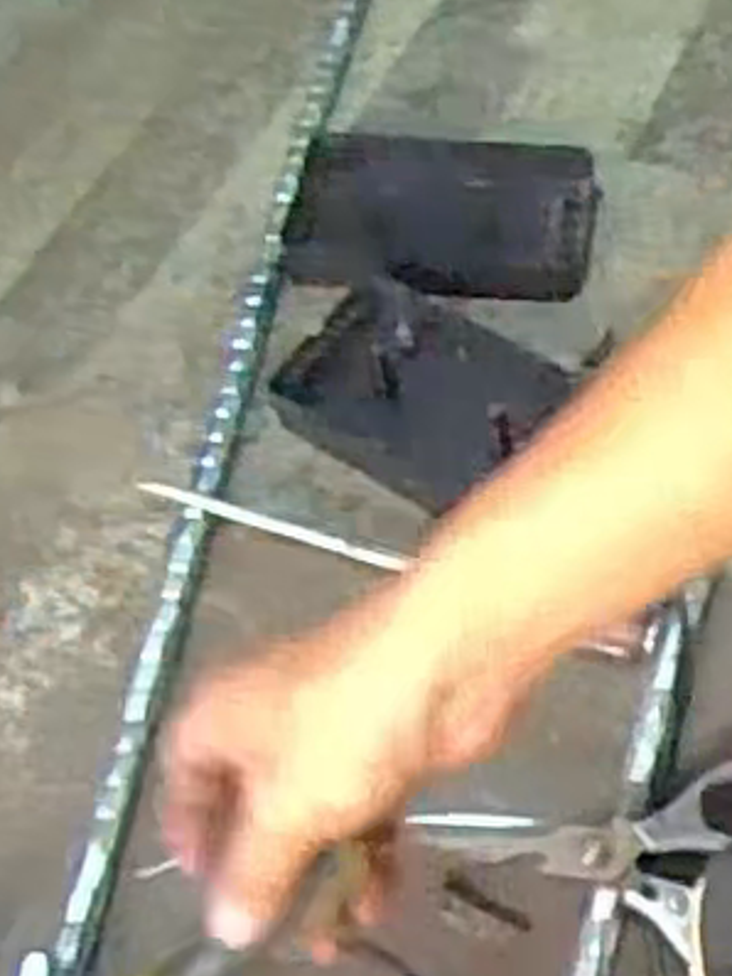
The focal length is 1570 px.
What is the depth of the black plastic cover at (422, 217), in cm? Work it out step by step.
Opposite edges: (289, 215), (594, 233)
Actual size ≈ 16.7 cm
Apparent size = √((594 - 289)² + (233 - 215)²) = 306 px
Depth = focal length × actual size / apparent size = 1570 × 16.7 / 306 = 85.7 cm
